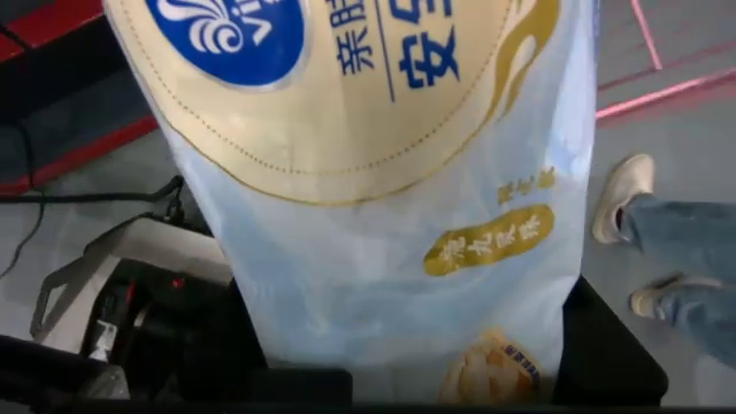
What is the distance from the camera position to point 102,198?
1.038 metres

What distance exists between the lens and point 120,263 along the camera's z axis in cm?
83.1

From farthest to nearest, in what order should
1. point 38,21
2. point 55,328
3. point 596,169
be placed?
point 596,169 > point 55,328 > point 38,21

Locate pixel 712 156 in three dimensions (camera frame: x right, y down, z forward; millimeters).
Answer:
(1018, -156, 1095)

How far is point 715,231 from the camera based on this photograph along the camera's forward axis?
76.6cm

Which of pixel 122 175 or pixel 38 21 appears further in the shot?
pixel 122 175

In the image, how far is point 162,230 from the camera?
0.817 m

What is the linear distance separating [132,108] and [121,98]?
0.036m

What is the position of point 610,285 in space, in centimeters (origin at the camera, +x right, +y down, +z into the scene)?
(74.4, 23.2, 114.0)

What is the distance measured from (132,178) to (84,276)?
313 mm

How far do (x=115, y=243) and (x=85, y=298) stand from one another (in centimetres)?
14.4

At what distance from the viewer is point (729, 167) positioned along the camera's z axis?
110.2cm

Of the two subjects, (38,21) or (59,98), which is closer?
(38,21)

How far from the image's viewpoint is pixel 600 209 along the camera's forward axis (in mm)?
1062

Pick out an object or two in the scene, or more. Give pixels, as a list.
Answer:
- pack (380, 197)

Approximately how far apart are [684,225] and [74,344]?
54.32 inches

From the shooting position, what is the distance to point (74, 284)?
832mm

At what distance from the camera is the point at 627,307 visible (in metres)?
1.157
